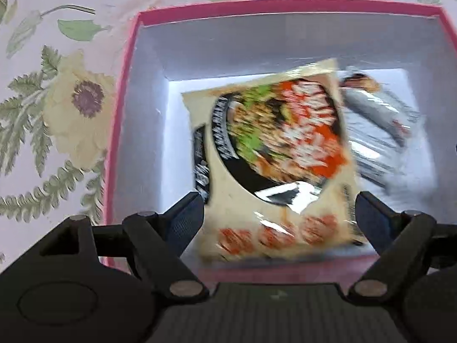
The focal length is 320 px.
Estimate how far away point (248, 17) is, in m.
0.260
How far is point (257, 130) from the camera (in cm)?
25.4
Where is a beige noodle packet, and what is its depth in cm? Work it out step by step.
Pixel: (275, 176)
Edges: (194, 179), (350, 151)
Apparent size = sqrt((350 - 194)^2 + (179 - 151)^2) = 158 px
Real size: about 12.4 cm
Depth = focal length * real size / apparent size = 320 * 12.4 / 158 = 25.1 cm
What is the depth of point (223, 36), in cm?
27.7
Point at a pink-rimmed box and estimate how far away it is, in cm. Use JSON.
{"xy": [196, 47], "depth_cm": 28.6}
